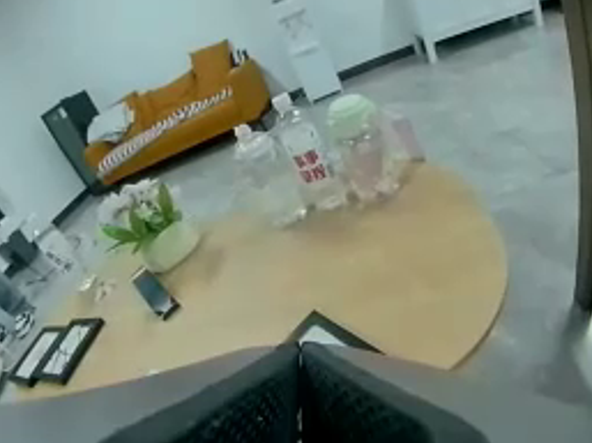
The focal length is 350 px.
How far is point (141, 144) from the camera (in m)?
2.888
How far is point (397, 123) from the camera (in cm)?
55.0
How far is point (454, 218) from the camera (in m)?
0.487
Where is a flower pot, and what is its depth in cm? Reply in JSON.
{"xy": [176, 243], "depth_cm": 69.4}
